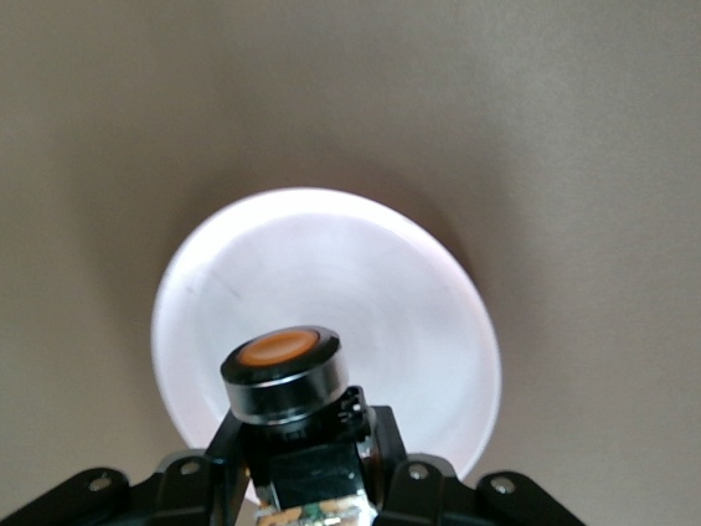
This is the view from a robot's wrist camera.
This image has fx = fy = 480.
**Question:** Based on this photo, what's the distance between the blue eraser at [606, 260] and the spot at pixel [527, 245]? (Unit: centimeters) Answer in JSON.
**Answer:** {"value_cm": null}

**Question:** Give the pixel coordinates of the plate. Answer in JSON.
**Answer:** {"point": [408, 331]}

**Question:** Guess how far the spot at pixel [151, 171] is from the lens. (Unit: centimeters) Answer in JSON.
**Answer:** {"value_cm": 26.7}

